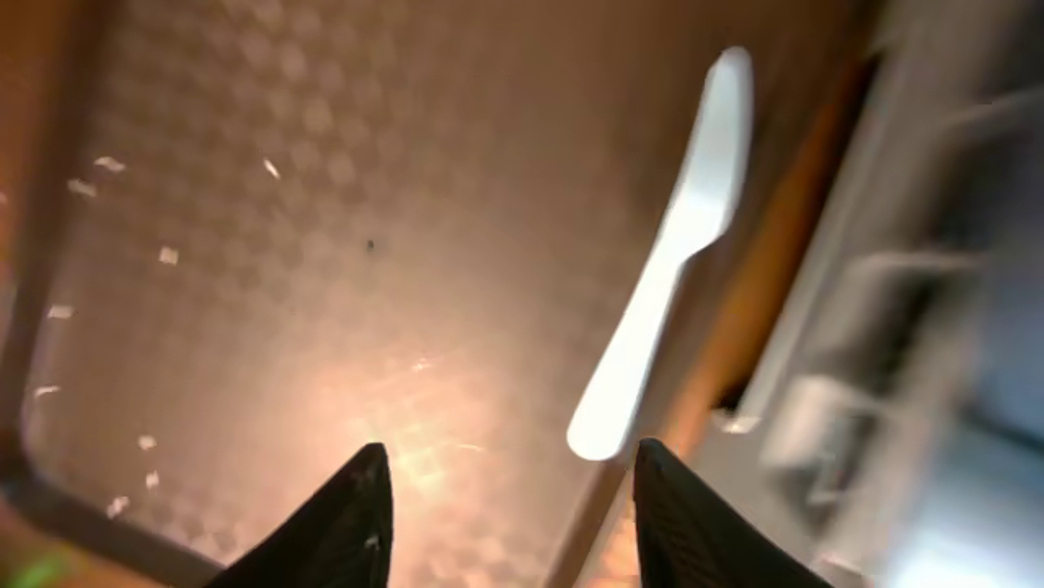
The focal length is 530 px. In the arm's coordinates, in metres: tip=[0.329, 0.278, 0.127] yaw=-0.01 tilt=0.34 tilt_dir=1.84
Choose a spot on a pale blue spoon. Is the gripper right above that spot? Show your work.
Pale blue spoon: at (669, 260)
Spot straight below the gripper: (549, 339)
Gap right in the picture ≈ 0.050 m
Gap up in the picture ≈ 0.034 m
Picture right, in the arm's axes = (cos(yaw), sin(yaw)) = (cos(-0.01), sin(-0.01)) = (1.000, -0.010)
Picture up, in the arm's axes = (-sin(yaw), cos(yaw)) = (0.010, 1.000)
Move = gap right × picture right + gap up × picture up = 0.050 × (1.000, -0.010) + 0.034 × (0.010, 1.000) = (0.050, 0.034) m
New position = tip + move = (0.329, 0.278) + (0.050, 0.034) = (0.379, 0.312) m
Distance to move = √(0.050² + 0.034²) = 0.060 m
Lined up (within 0.02 m)? 0.060 ≥ 0.02, so no
